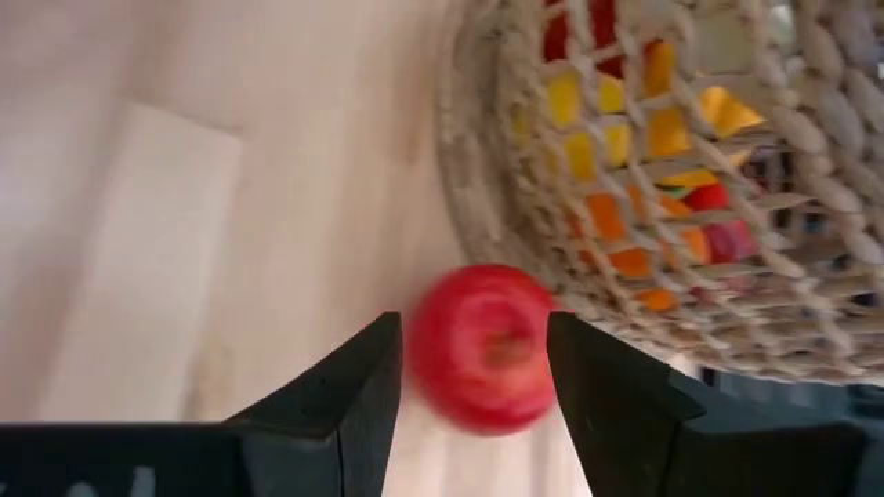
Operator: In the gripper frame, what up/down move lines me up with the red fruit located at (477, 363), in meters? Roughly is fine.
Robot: Go 0.06 m down.
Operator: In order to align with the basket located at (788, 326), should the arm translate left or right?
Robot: Right.
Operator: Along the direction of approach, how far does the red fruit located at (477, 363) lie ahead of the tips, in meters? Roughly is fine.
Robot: Still 0.07 m.
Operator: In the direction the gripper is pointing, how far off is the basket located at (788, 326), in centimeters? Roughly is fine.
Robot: About 7 cm.
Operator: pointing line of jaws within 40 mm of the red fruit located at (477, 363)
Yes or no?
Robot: no
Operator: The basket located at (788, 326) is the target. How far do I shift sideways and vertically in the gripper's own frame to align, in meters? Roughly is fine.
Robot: The gripper should go 0.13 m right and 0.04 m down.
